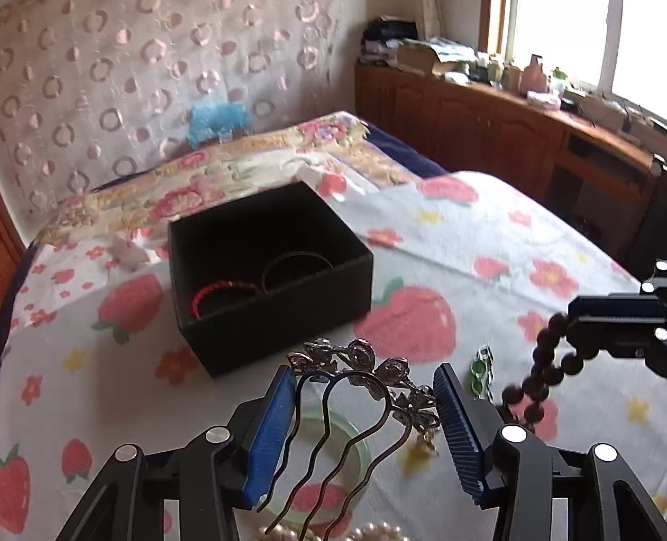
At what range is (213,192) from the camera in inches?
39.70

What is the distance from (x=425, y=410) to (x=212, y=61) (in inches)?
82.44

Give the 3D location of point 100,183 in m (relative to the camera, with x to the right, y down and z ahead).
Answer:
(-1.457, -0.558, 1.586)

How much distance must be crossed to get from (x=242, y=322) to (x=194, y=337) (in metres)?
0.031

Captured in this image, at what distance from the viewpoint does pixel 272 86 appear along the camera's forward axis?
1.797 metres

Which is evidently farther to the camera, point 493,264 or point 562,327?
point 493,264

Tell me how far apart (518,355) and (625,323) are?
0.361 feet

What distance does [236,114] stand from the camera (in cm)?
175.7

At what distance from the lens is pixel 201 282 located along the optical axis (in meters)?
0.268

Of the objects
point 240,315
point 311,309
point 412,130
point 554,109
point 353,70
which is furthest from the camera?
point 353,70

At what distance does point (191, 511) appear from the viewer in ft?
0.158

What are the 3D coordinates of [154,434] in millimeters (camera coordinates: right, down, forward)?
(-122, 105, 173)

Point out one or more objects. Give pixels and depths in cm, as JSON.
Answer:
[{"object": "jewelled hair comb", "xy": [362, 370], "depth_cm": 12.4}]

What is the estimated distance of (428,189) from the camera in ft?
1.270

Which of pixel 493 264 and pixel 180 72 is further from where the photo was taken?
pixel 180 72

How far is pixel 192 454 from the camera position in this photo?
0.066 m

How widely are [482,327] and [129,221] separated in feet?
3.560

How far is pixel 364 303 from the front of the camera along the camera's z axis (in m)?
0.231
